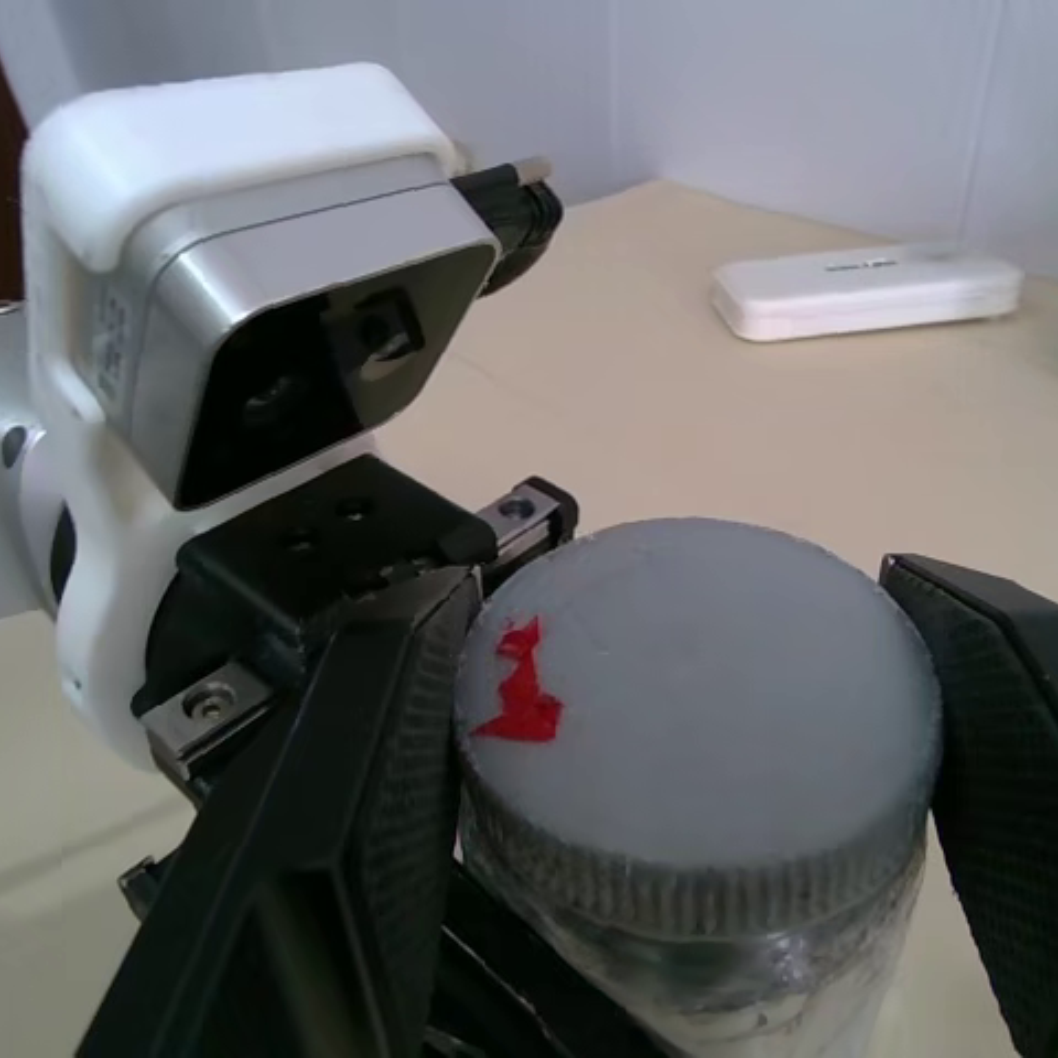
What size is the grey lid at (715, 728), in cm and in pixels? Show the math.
Actual span ≈ 4.5 cm
Edge pixels: (457, 728), (937, 728)
Span in pixels = 937 - 457 = 480 px
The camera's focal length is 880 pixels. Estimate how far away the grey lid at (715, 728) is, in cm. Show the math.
Distance = focal length × actual span / span in pixels = 880 × 4.5 / 480 = 8.2 cm
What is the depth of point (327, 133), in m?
0.097
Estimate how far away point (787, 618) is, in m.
0.090
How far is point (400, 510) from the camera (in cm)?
14.1
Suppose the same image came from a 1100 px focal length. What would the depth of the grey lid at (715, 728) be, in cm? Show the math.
Distance = focal length × actual span / span in pixels = 1100 × 4.5 / 480 = 10.3 cm
